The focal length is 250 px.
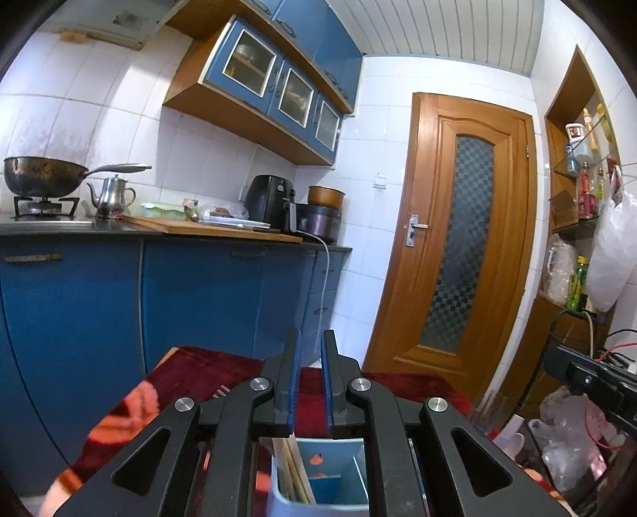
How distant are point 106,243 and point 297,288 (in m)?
0.851

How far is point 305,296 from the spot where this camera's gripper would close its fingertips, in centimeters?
109.2

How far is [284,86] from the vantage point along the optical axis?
3.069 feet

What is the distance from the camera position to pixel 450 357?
1230 millimetres

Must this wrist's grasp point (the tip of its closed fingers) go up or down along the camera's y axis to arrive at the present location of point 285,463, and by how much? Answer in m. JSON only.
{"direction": "down", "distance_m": 0.086}

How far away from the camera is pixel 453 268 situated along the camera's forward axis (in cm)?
121.5

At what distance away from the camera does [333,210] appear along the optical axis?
1389mm

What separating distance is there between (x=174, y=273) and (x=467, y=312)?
1408 mm

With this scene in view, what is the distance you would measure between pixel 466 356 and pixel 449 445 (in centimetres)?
151.6

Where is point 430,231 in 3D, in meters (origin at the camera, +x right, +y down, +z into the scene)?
(0.645, -0.223, 1.237)

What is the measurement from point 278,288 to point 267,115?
0.772 meters

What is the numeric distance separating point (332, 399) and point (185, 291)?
25.35 inches

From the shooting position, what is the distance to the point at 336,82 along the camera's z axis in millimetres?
1160

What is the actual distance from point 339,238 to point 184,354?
1.325m

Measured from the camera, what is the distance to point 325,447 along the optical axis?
0.151 m

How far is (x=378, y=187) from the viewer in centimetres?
143.8

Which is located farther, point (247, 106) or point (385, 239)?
point (385, 239)

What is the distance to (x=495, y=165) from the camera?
104.6 centimetres

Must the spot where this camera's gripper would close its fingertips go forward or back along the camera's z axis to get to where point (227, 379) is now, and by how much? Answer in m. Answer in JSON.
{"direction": "forward", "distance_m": 0.213}

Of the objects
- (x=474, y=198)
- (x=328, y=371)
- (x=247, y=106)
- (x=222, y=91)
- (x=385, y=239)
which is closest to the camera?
(x=328, y=371)

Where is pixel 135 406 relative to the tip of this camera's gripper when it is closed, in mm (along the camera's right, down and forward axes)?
(-225, 135, 84)

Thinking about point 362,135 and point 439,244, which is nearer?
point 439,244

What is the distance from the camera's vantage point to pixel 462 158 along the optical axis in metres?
1.125

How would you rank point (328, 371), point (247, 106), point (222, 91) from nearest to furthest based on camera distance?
point (328, 371) < point (222, 91) < point (247, 106)

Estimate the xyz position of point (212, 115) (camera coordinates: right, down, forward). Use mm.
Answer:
(-465, -725, 898)

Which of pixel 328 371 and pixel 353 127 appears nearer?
pixel 328 371

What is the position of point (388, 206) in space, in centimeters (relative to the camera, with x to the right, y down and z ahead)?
(45.8, -39.9, 141.6)
